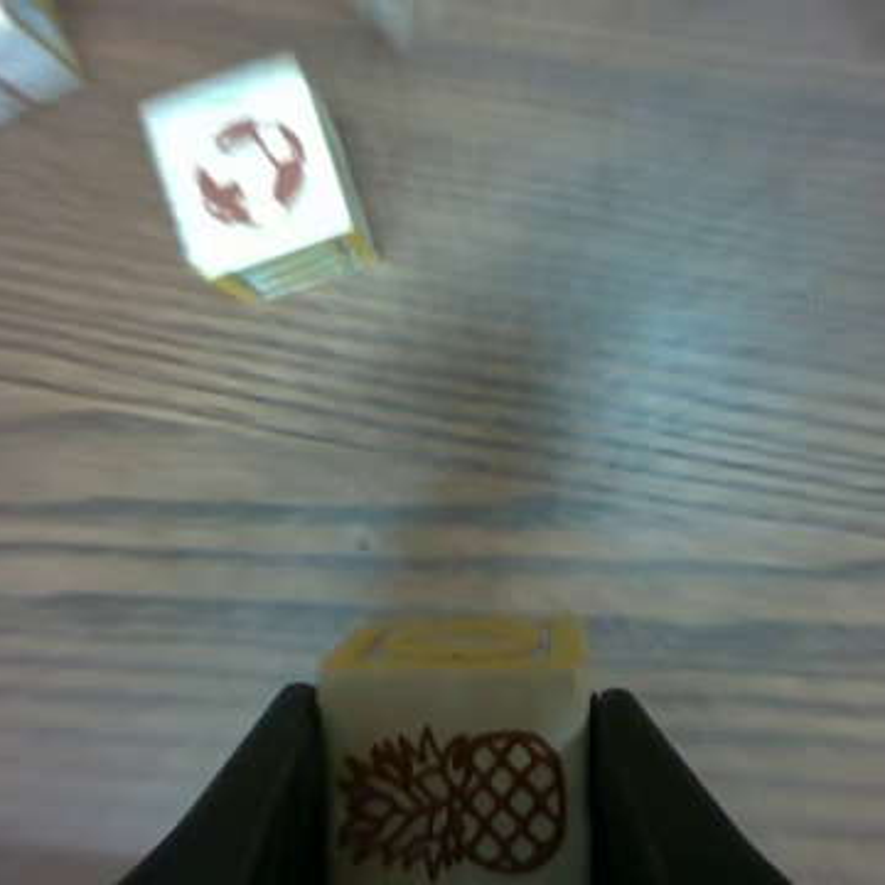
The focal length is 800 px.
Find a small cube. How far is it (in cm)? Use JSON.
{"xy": [451, 696], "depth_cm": 8.2}
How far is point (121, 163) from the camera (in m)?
0.173
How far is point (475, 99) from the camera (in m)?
0.170
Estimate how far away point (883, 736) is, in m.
0.168
